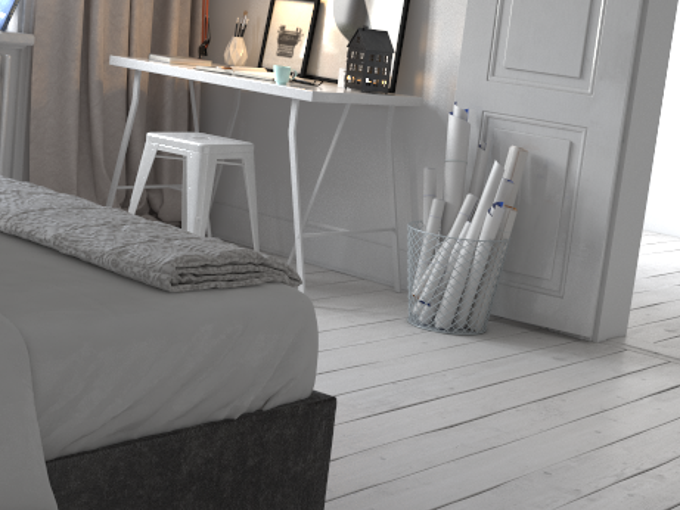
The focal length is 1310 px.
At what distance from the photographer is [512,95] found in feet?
15.6

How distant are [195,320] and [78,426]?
11.8 inches

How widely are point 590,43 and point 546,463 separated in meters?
1.85

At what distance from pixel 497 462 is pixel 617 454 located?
1.22 ft

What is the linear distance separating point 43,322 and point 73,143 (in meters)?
3.47

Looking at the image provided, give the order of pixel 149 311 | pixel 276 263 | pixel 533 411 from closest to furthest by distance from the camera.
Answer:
pixel 149 311 < pixel 276 263 < pixel 533 411

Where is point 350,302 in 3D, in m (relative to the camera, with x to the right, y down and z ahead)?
(0.04, 0.18, 4.93)

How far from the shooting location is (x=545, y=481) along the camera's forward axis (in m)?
3.17

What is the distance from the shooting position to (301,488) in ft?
8.41

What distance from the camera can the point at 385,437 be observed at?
3391 millimetres

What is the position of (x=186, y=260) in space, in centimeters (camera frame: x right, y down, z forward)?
(-27, 1, 236)

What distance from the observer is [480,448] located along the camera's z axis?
338cm

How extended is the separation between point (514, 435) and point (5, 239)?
1.57m

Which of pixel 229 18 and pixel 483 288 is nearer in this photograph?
pixel 483 288

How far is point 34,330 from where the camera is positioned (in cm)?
206

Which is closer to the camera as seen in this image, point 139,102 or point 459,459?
point 459,459

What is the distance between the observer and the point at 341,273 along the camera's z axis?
18.0ft

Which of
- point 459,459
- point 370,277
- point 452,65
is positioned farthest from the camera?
point 370,277

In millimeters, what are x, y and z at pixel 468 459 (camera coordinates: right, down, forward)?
(324, 515, 3280)

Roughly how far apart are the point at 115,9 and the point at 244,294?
333cm

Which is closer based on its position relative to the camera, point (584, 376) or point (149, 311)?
point (149, 311)

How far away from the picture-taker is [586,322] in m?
4.68

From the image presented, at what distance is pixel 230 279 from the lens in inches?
96.6
